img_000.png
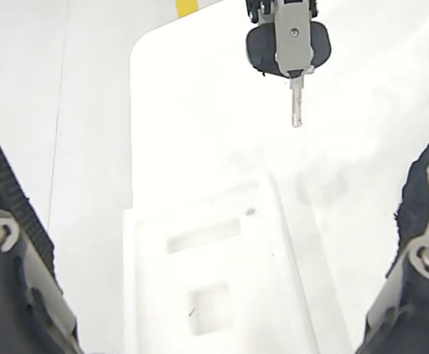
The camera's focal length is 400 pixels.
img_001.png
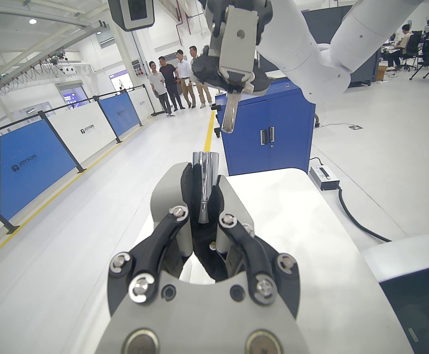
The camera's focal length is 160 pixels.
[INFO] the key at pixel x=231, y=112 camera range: 4.2 in.
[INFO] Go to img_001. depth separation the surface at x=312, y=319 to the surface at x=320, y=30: 80.8 in.
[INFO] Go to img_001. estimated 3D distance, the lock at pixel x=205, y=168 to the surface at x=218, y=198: 0.9 in.
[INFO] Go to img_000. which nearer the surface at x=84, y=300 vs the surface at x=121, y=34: The surface at x=84, y=300.
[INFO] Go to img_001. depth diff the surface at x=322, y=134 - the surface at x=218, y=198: 76.7 in.
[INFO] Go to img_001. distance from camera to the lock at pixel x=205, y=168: 4.4 in.
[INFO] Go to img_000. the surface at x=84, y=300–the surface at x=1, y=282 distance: 50.1 in.
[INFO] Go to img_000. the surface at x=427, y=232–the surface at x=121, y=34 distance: 71.9 in.
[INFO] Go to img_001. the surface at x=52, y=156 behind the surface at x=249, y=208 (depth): 78.2 in.
